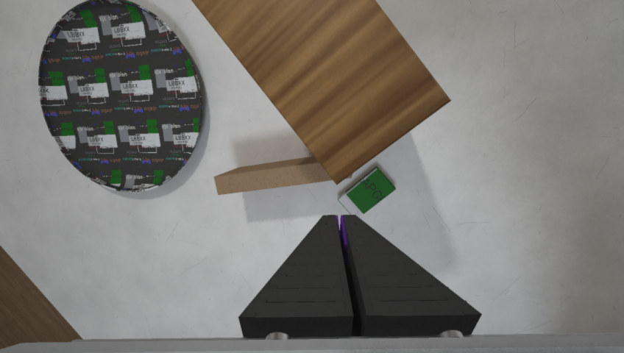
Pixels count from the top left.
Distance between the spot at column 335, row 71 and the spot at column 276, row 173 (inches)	6 inches
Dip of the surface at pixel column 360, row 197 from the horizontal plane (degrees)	0 deg
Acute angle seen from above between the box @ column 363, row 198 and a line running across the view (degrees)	42 deg
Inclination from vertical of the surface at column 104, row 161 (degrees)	90 deg
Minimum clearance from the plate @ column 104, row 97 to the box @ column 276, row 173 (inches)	2 inches
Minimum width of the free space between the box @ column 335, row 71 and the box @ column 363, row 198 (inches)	1 inch
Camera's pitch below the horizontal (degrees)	74 deg
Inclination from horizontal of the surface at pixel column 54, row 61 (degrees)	29 deg
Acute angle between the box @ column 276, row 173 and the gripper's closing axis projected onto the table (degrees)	9 deg
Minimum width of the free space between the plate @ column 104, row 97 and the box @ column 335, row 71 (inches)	4 inches
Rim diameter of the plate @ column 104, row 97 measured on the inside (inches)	8 inches
